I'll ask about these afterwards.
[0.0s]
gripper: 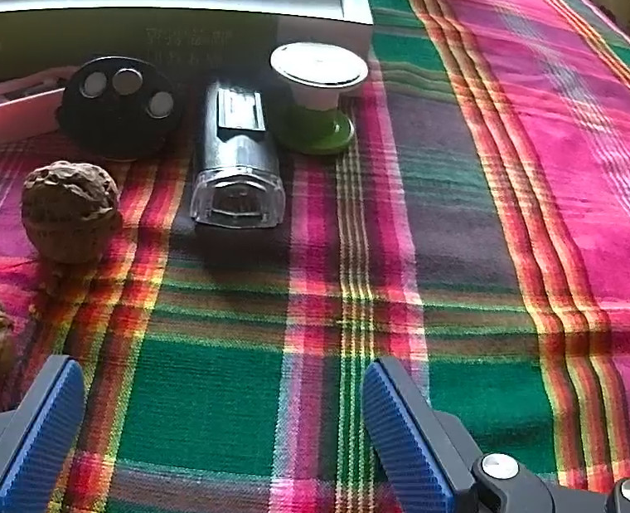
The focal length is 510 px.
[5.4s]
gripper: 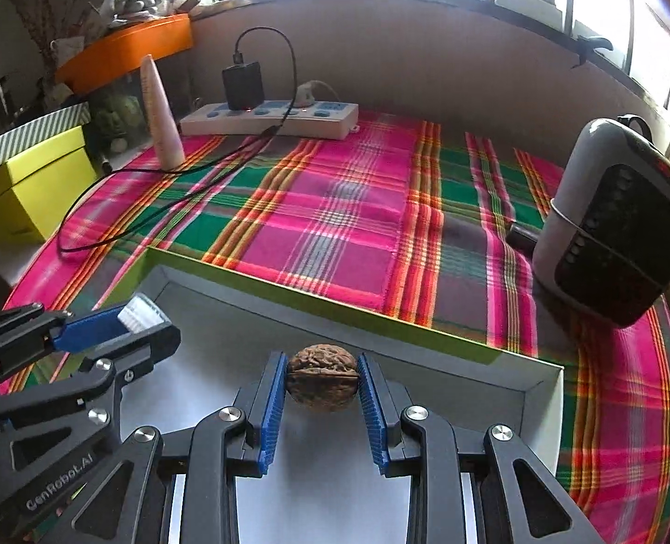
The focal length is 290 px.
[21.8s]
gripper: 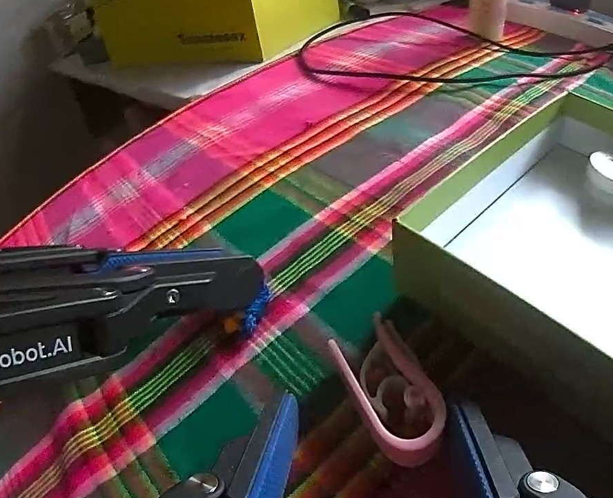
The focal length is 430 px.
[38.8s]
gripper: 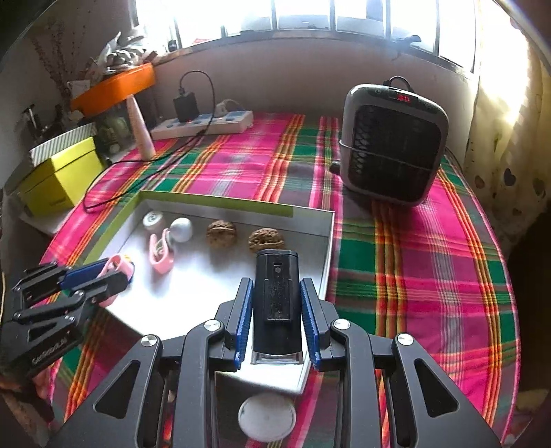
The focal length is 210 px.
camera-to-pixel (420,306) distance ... 149mm
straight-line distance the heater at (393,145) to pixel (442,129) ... 59mm
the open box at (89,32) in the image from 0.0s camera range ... 183mm
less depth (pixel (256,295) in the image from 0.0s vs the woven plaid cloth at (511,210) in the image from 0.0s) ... pixel (256,295) in the image from 0.0s
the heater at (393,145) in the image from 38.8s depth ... 176mm
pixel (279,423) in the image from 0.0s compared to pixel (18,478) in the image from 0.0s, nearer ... pixel (18,478) in the image from 0.0s
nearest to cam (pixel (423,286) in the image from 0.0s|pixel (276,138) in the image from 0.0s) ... pixel (423,286) in the image from 0.0s
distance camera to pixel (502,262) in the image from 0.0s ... 163mm
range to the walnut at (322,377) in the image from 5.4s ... 104mm
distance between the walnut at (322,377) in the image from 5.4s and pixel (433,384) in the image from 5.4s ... 64mm
